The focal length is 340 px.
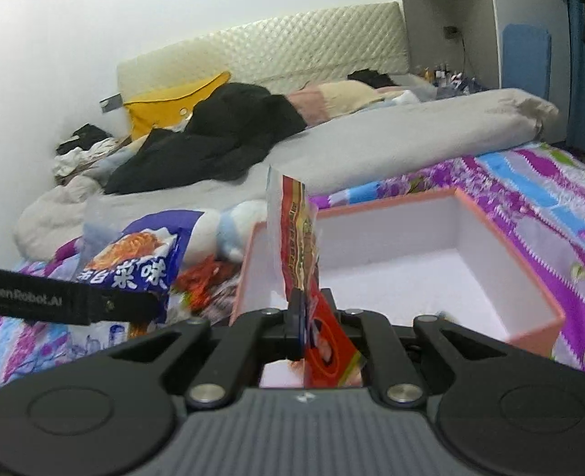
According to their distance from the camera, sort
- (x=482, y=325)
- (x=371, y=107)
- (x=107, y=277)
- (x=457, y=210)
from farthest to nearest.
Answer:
(x=371, y=107) > (x=457, y=210) > (x=482, y=325) > (x=107, y=277)

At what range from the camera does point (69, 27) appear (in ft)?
5.01

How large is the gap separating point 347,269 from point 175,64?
1755 mm

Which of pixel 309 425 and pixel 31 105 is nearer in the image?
pixel 309 425

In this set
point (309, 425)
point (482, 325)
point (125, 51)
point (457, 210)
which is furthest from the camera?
point (125, 51)

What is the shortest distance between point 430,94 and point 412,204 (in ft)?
3.07

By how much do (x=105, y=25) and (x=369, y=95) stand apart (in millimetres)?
1741

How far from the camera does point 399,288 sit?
0.49 m

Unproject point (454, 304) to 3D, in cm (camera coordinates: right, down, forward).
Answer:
(23.0, 9.8, 43.7)

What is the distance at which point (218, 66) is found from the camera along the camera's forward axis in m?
1.75

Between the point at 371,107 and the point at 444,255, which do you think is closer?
the point at 444,255

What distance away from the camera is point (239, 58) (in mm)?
1745

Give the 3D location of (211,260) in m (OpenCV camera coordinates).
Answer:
(-0.149, 0.043, 0.610)

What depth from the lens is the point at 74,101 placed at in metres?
1.80

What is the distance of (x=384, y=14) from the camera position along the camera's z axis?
165.8 cm

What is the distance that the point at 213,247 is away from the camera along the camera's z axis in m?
0.60

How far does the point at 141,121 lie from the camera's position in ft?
5.62

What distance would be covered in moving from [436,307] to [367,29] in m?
1.85

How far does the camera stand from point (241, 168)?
87.8cm

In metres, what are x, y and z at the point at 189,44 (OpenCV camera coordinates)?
(-0.616, -1.118, 1.673)

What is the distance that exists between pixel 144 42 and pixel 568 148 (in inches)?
118.31

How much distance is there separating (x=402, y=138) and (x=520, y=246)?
443 millimetres

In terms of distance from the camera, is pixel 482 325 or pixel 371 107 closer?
pixel 482 325
